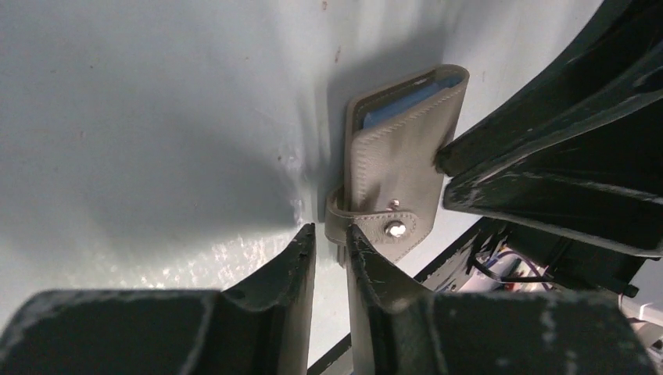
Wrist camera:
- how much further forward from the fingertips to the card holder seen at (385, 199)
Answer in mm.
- 19 millimetres
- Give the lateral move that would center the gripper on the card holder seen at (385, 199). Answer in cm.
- Right: 2.7 centimetres
